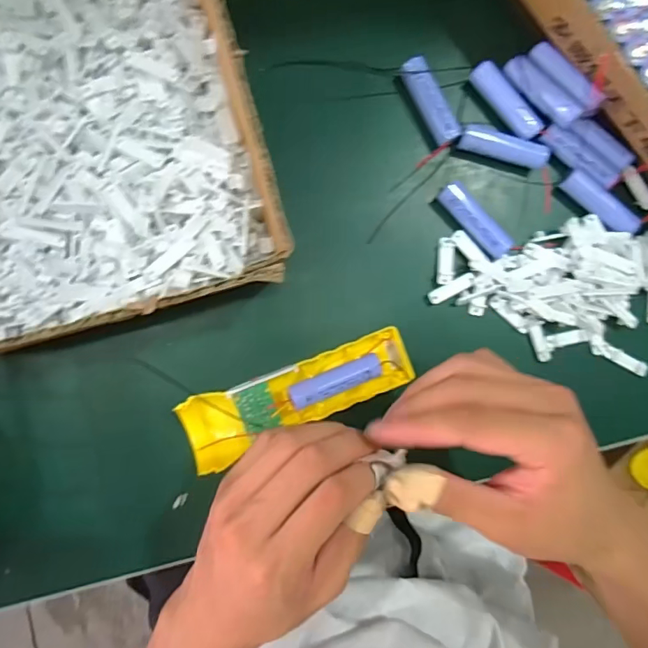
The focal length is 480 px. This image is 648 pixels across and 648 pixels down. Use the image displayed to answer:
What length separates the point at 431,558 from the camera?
44.3 cm

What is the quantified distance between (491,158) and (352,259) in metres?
0.132

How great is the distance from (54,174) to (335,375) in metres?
0.225

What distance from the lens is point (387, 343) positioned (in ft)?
1.180

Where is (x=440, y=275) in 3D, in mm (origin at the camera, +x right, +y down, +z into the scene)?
(88, -37, 365)

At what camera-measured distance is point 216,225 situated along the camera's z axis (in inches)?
12.42

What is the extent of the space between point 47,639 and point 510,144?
48.73 inches

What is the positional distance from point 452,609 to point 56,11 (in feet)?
1.747

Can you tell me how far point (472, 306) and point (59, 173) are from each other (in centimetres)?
30.3

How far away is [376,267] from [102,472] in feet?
0.814

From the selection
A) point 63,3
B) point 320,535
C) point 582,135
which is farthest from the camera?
point 582,135

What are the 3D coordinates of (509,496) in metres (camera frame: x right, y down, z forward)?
(0.087, 0.081, 0.227)

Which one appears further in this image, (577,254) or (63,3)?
(577,254)

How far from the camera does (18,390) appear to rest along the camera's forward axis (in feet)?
1.100

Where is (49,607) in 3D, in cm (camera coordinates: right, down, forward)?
(-56.8, 58.8, 100.3)

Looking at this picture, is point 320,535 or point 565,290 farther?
point 565,290

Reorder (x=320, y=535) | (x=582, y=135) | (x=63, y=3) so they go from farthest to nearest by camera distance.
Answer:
(x=582, y=135) → (x=63, y=3) → (x=320, y=535)

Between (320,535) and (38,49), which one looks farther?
(38,49)

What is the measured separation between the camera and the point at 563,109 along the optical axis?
1.152ft

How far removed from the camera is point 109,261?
30.5cm

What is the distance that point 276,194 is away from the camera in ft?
0.927

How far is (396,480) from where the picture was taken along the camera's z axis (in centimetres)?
22.5

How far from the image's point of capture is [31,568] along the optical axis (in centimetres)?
32.3
